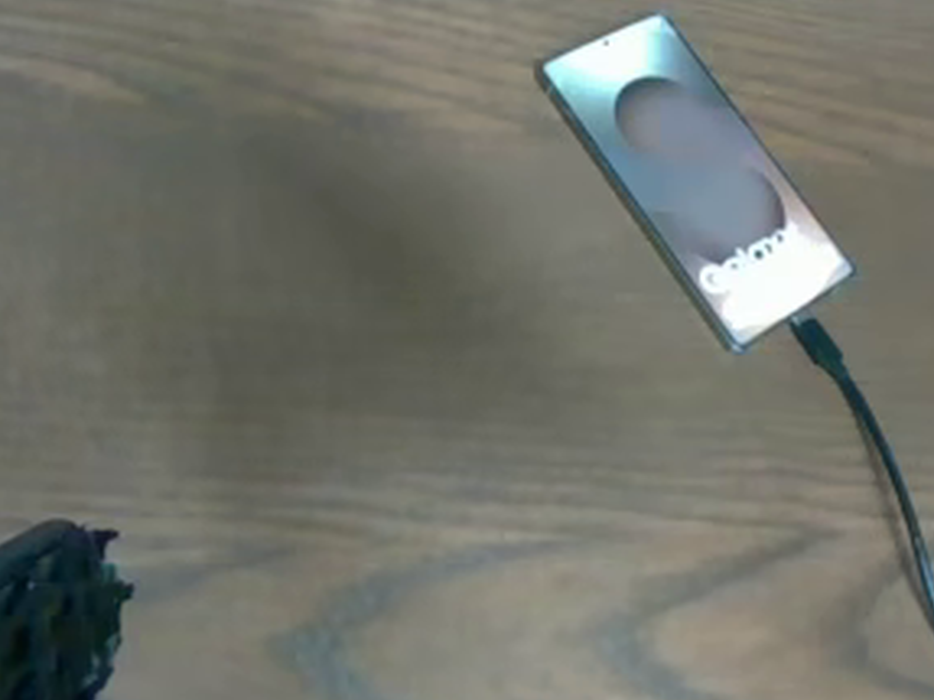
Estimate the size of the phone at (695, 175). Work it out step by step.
True size ≈ 15.8 cm
Edges: (598, 40), (793, 313)
Size in pixels = √((793 − 598)² + (313 − 40)²) = 335 px
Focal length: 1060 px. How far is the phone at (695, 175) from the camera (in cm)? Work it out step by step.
Depth = focal length × true size / size in pixels = 1060 × 15.8 / 335 = 50.0 cm
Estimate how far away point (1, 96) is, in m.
0.418
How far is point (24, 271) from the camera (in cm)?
39.0
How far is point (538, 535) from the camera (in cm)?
40.3
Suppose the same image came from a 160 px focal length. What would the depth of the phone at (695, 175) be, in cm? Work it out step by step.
Depth = focal length × true size / size in pixels = 160 × 15.8 / 335 = 7.5 cm
